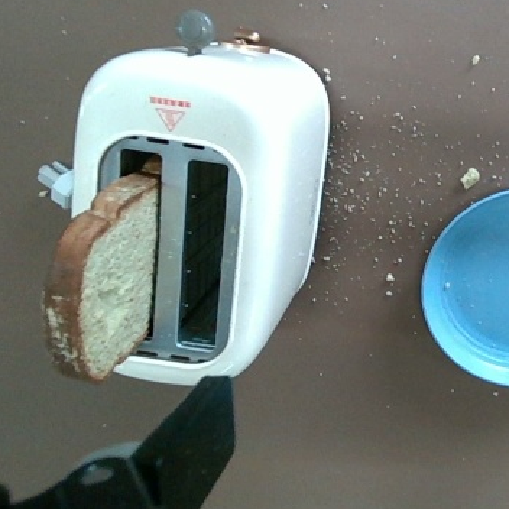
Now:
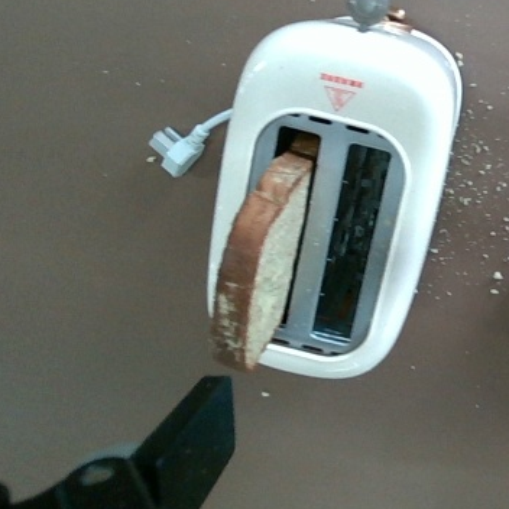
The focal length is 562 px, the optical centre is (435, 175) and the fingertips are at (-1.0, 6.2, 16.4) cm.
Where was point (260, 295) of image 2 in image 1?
[98, 307]
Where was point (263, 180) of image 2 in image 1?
[97, 199]
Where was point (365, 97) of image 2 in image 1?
[194, 116]
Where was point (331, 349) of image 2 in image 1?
[198, 356]
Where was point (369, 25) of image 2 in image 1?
[198, 49]
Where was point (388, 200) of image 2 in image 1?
[231, 209]
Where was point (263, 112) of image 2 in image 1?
[102, 136]
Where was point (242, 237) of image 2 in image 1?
[65, 253]
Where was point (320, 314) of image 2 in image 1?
[187, 324]
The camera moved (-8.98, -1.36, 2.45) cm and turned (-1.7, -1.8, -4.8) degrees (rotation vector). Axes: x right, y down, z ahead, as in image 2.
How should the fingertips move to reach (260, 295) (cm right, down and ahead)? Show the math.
In image 1: (98, 307)
Lens distortion: small
With the camera's turn undone = (98, 307) rotated by (1.7, 1.8, 4.8) degrees = (115, 260)
Parallax in x = 115 - 260 = -145 px
Pixels from centre = 115 - 435 = -320 px
Depth = (focal length * move right - pixels from centre * move ahead) / parallax = (562 * (-8.98) - (-320) * 2.45) / (-145) = (-5046.76 - (-784)) / (-145) = -4262.76 / (-145) = 29.4 cm
Right of the camera = (x - centre x) * depth / focal length = (260 - 435) * 29.4 / 562 = -9.2 cm
Down from the camera = (y - centre y) * depth / focal length = (295 - 175) * 29.4 / 562 = 6.3 cm
From the fingertips = (right, down, depth) - fingertips = (-9.2, 6.3, 29.4) - (-1.0, 6.2, 16.4) = (-8.2, 0.1, 13.0) cm
Between the fingers? no
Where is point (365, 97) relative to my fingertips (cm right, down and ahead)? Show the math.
In image 1: (194, 116)
Lens distortion: small
With the camera's turn undone = (194, 116) rotated by (1.7, 1.8, 4.8) degrees = (220, 81)
Parallax in x = 220 - 365 = -145 px
Pixels from centre = 220 - 435 = -215 px
Depth = (focal length * move right - pixels from centre * move ahead) / parallax = (562 * (-8.98) - (-215) * 2.45) / (-145) = (-5046.76 - (-526.75)) / (-145) = -4520.01 / (-145) = 31.2 cm
Right of the camera = (x - centre x) * depth / focal length = (365 - 435) * 31.2 / 562 = -3.9 cm
Down from the camera = (y - centre y) * depth / focal length = (97 - 175) * 31.2 / 562 = -4.3 cm
From the fingertips = (right, down, depth) - fingertips = (-3.9, -4.3, 31.2) - (-1.0, 6.2, 16.4) = (-2.9, -10.5, 14.8) cm
Between the fingers? no
